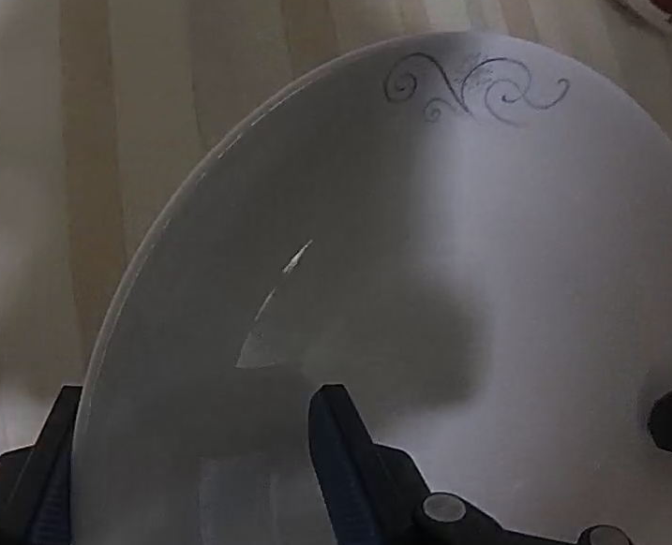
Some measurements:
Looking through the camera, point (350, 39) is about 7 in away.
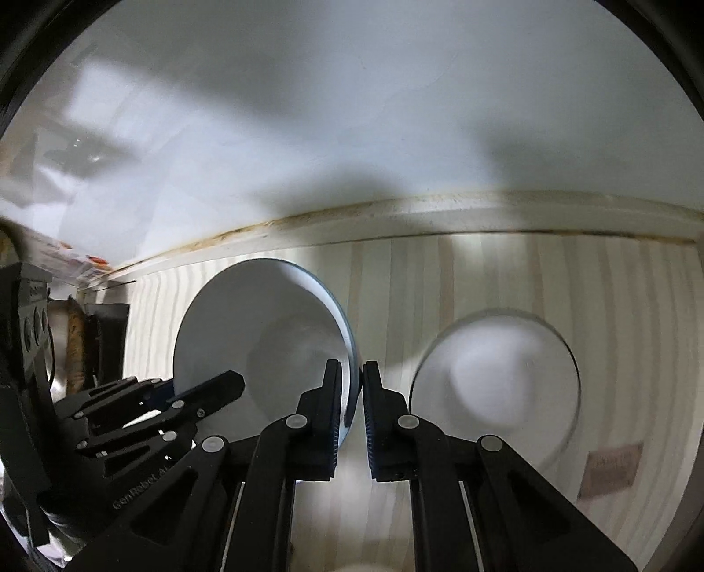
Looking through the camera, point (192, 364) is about 6 in away.
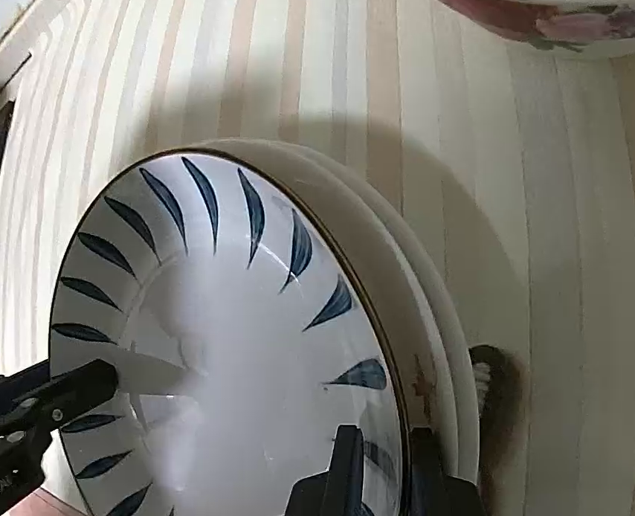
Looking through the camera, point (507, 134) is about 6 in away.
